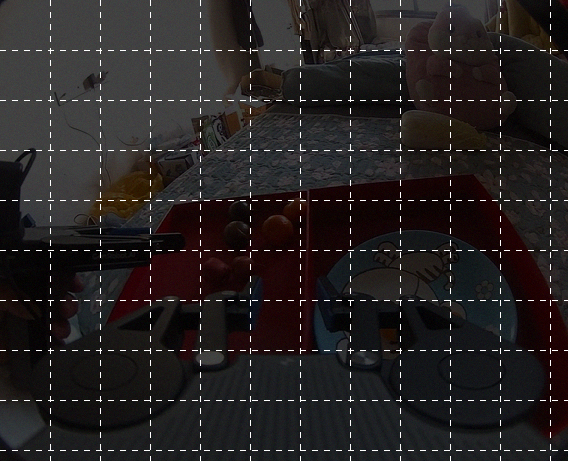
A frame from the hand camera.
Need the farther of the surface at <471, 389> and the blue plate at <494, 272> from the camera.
That would be the blue plate at <494, 272>.
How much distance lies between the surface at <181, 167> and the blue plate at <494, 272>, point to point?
I'd say 126.5 cm.
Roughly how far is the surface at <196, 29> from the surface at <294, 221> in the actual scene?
190.6 cm or so.
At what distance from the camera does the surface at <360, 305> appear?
Looks like 8.7 cm.
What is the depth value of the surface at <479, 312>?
20.4 cm from the camera.
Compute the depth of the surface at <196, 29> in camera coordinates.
Estimated at 148.4 cm.
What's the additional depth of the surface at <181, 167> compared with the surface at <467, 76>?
The surface at <181, 167> sits 71.9 cm further back.
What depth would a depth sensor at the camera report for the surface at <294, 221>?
The camera is 36.9 cm from the surface at <294, 221>.
